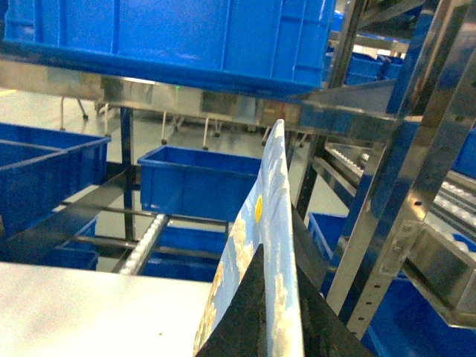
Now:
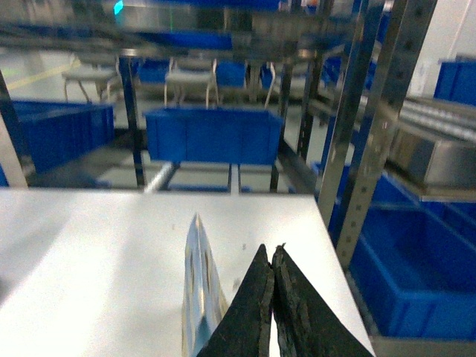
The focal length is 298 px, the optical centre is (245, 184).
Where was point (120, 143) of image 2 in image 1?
[110, 181]
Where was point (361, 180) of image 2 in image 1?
[376, 275]
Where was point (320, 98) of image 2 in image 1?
[326, 157]
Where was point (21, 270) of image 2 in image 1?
out of view
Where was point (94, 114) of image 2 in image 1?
[86, 152]
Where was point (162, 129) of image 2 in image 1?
[158, 178]
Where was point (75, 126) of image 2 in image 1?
[63, 167]
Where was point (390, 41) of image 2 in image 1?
[424, 141]
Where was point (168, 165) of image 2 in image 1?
[161, 216]
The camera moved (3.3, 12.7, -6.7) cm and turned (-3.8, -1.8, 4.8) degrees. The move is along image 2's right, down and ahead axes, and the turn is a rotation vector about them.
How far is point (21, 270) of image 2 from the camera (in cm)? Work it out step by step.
Same point in image 1: out of view, so can't triangulate
Depth ≈ 43.3 cm
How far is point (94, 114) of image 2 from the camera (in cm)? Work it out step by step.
Same point in image 1: (86, 152)
Lens distortion: small
Corrected for the turn = (86, 152) rotated by (3.8, 1.8, -4.8) degrees = (94, 146)
Parallax in y = 146 - 114 = 32 px
Pixels from centre = 146 - 184 = -38 px
Depth = (focal length * move down - pixels from centre * move ahead) / parallax = (298 * 12.7 - (-38) * (-6.7)) / 32 = (3784.6 - 254.6) / 32 = 3530 / 32 = 110.3 cm
